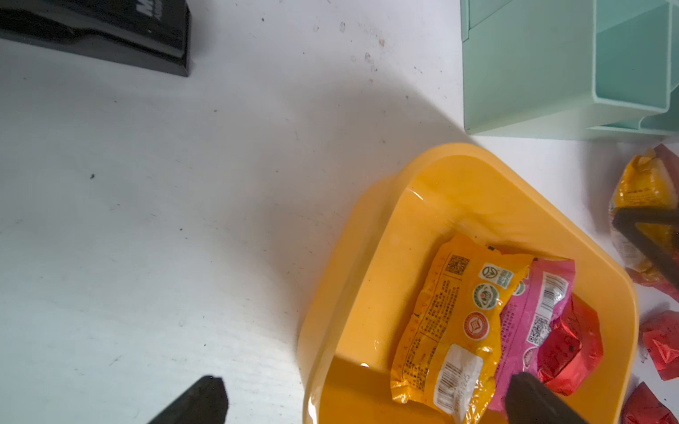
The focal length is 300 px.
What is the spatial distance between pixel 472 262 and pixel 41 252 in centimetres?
21.6

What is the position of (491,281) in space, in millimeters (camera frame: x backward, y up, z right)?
(-173, -40, 93)

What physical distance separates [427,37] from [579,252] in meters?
0.17

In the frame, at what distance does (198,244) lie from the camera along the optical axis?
159 millimetres

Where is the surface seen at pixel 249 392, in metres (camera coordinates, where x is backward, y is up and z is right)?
(-0.170, -0.094, -0.049)

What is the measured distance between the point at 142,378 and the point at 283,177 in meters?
0.12

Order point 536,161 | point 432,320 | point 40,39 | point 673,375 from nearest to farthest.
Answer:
1. point 40,39
2. point 432,320
3. point 536,161
4. point 673,375

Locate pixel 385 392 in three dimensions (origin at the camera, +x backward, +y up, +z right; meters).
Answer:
(-0.191, -0.111, 0.031)

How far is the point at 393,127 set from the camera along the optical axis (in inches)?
7.73

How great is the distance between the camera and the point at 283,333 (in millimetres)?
175

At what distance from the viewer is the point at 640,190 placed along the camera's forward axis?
9.15 inches

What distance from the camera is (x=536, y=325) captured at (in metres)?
0.17

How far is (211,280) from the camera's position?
162 millimetres

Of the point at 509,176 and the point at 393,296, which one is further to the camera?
the point at 393,296

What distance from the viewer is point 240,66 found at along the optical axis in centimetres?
16.4

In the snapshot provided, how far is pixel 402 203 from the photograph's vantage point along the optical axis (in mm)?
197

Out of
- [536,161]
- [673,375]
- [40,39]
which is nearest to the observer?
[40,39]

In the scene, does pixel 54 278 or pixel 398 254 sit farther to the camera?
pixel 398 254

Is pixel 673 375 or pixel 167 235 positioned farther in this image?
pixel 673 375

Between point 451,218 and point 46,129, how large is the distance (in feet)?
0.71

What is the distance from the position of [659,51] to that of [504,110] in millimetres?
98

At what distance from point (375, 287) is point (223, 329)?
0.297ft

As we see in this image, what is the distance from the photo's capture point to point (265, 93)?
0.17m
